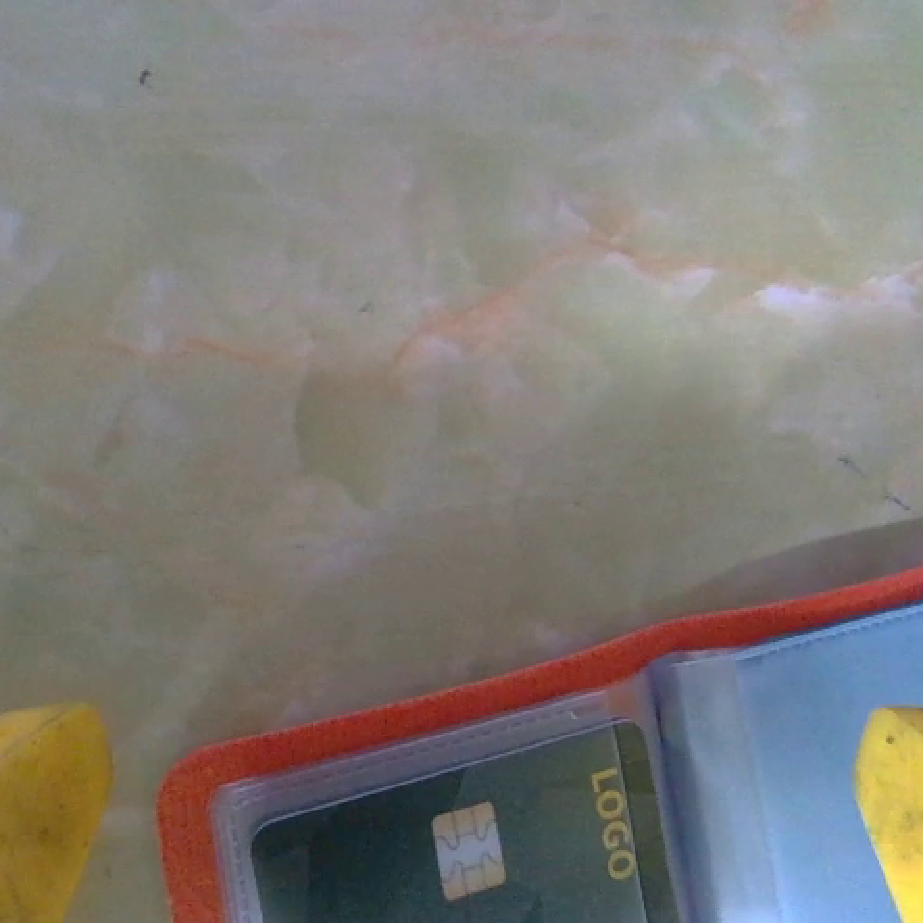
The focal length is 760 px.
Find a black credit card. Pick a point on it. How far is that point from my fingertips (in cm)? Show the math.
Where the fingertips would meet: pixel (479, 697), depth ~ 9.5 cm
Black credit card: pixel (537, 835), depth ~ 10.1 cm
Ahead = object depth - fingertip depth = 10.1 - 9.5 = 0.6 cm
Right of the fingertips ~ 0.8 cm
Down from the fingertips ~ 2.0 cm
Distance = sqrt(ahead**2 + right**2 + down**2) = sqrt(0.6**2 + 0.8**2 + 2.0**2) = 2.2 cm
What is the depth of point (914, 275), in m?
0.144
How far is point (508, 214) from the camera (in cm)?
12.0
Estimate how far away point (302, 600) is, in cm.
10.6
